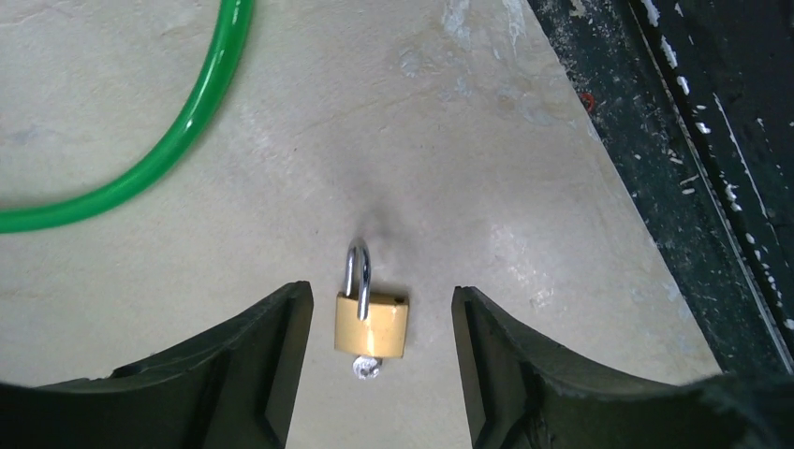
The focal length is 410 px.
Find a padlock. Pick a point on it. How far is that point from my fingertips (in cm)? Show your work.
Where the fingertips would meet: pixel (382, 293), depth: about 14.8 cm
Padlock: pixel (371, 315), depth: about 20.2 cm
Ahead = object depth - fingertip depth = 20.2 - 14.8 = 5.4 cm
Right of the fingertips: about -0.8 cm
Down from the fingertips: about 2.0 cm
Total distance = sqrt(ahead^2 + right^2 + down^2) = sqrt(5.4^2 + (-0.8)^2 + 2.0^2) = 5.8 cm
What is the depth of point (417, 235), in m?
0.199
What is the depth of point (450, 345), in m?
0.217
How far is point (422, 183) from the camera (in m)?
0.190
